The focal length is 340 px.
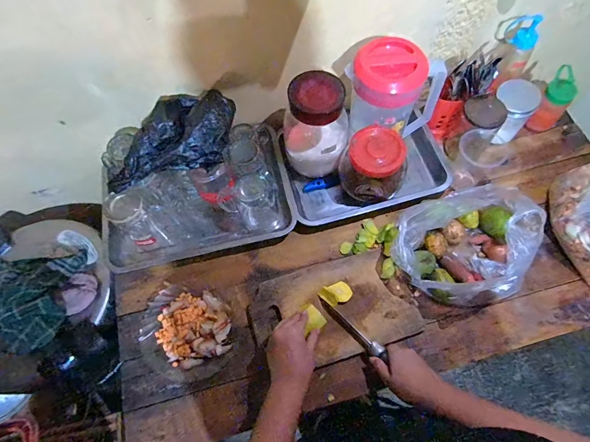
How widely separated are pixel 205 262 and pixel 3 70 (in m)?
0.472

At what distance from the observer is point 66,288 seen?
0.709 m

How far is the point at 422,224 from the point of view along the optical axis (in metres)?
0.648

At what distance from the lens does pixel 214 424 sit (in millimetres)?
572

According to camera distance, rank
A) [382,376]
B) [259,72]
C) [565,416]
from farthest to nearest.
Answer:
[565,416] → [259,72] → [382,376]

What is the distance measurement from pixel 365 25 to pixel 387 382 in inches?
24.87

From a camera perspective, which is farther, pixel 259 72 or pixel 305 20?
pixel 259 72

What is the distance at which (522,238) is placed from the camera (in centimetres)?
54.5

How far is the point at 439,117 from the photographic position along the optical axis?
30.43 inches

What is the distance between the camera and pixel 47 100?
68.6cm

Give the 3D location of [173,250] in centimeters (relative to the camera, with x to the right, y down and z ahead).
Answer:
(-25.5, 6.6, 74.0)

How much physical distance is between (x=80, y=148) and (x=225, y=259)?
40.2 cm

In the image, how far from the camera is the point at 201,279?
2.261ft

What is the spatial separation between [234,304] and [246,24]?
50.1cm

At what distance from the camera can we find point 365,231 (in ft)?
2.344

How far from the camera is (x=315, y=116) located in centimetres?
63.4

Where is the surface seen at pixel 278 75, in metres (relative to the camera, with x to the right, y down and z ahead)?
(-0.030, -0.286, 0.702)

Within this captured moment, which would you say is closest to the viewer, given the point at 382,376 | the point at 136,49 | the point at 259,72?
the point at 382,376

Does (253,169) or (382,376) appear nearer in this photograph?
(382,376)

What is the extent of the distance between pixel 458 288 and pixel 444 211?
16.5cm

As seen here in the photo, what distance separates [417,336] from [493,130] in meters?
0.437

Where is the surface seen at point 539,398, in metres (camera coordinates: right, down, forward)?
(0.944, 0.687, 1.238)

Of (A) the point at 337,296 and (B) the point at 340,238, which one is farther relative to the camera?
(B) the point at 340,238
